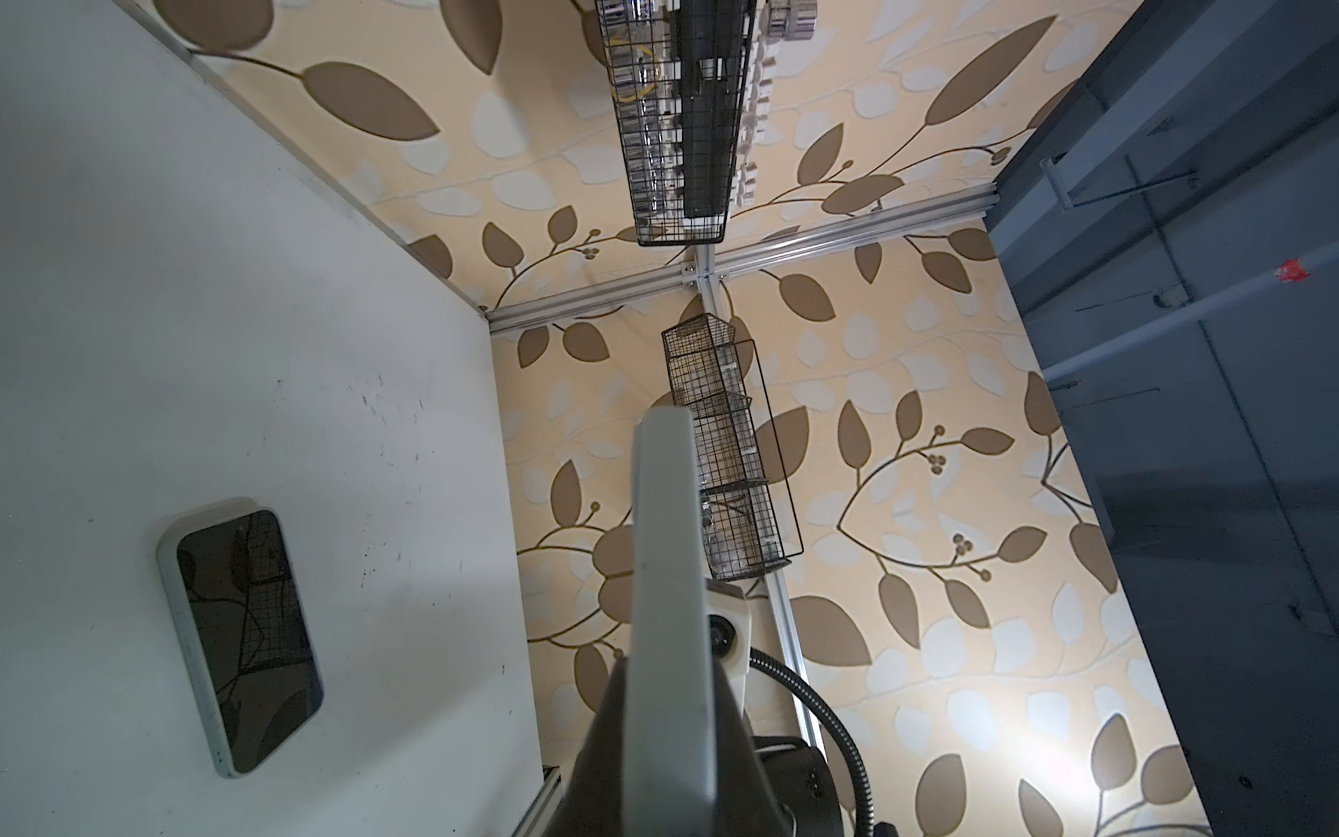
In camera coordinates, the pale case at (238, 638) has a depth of 12 in.
